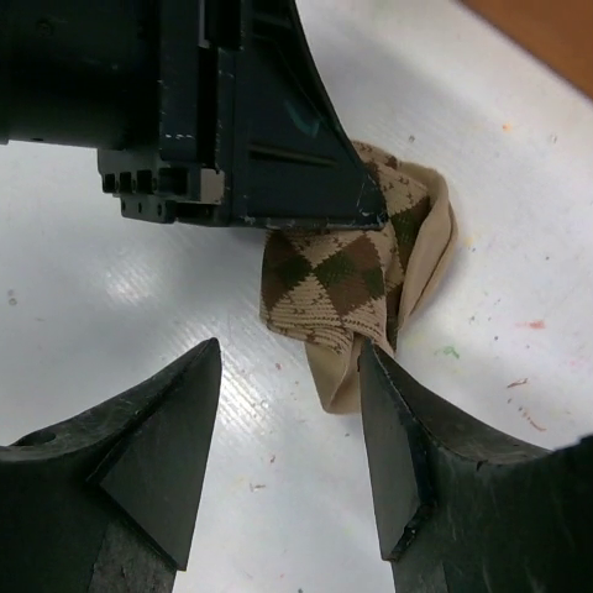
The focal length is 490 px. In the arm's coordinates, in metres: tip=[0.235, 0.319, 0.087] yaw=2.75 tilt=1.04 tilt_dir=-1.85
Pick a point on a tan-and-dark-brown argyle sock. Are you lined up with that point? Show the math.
Tan-and-dark-brown argyle sock: pixel (340, 289)
Spot straight below the gripper: (305, 356)
Gap right in the image ≈ 0.013 m
Gap up in the image ≈ 0.023 m
Image right, in the arm's axes = (cos(yaw), sin(yaw)) = (cos(2.75), sin(2.75)) = (-0.924, 0.382)
Image up, in the arm's axes = (-sin(yaw), cos(yaw)) = (-0.382, -0.924)
Move = gap right × image right + gap up × image up = 0.013 × (-0.924, 0.382) + 0.023 × (-0.382, -0.924) = (-0.021, -0.016) m
Goal = tip + move = (0.235, 0.319) + (-0.021, -0.016) = (0.214, 0.303) m
Length of the move = √((-0.021)² + (-0.016)²) = 0.026 m
Lined up (within 0.02 m)? 0.026 ≥ 0.02, so no
